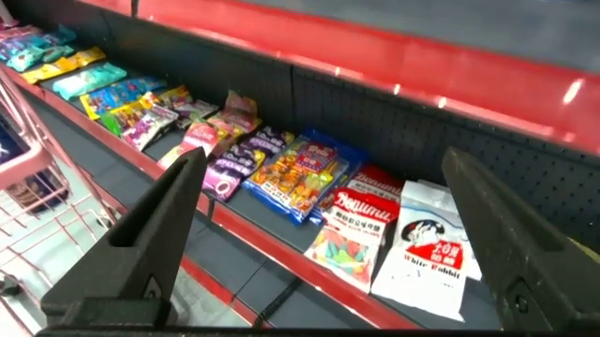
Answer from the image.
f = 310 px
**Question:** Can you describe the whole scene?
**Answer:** A row of colorful snack and candy bags lies along a dark shelf with red edging. A wire shopping cart stands at the left, and two dark gripper jaws reach in from the bottom of the view.

**Question:** Measure how far pixel x=214, y=211 and the white bag at x=432, y=248 are from each other. Reply in plain English.
**Answer:** Measured in 3D, the distance from pixel x=214, y=211 to the white bag at x=432, y=248 is 43.5cm.

**Question:** Along the viewing direction, how far away is pixel x=568, y=199? Reply in plain English.
**Answer:** The z-distance from the camera to pixel x=568, y=199 is 52.1cm.

**Question:** I'm wondering how far pixel x=568, y=199 is from the blue candy bag at x=300, y=173. Reply in plain English.
**Answer:** The segment joining the blue candy bag at x=300, y=173 and pixel x=568, y=199 has a length of 47.7cm.

**Question:** Which of the white bag at x=432, y=248 and the blue candy bag at x=300, y=173 is at the front, depth-wise? Reply in plain English.
**Answer:** The nearer to the camera, of the white bag at x=432, y=248 and the blue candy bag at x=300, y=173, is the white bag.

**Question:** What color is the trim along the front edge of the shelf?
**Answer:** Red

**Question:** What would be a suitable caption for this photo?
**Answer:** A gripper faces a store shelf lined with bags of candy.

